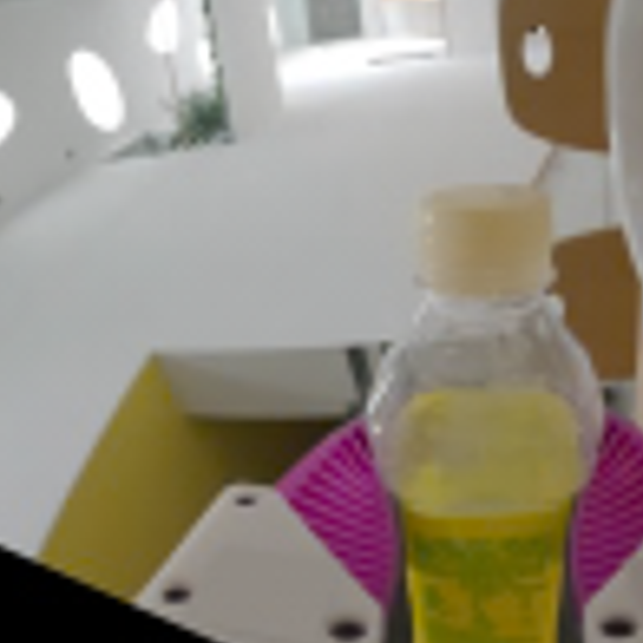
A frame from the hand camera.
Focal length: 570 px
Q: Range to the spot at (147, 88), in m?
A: About 9.922m.
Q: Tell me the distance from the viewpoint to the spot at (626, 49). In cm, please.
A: About 14.8cm.
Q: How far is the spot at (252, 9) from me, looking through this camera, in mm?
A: About 7796mm.
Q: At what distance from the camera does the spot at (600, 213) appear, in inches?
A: About 163.8in.
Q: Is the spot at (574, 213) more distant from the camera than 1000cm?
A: No.
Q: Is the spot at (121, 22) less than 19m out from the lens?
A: Yes.
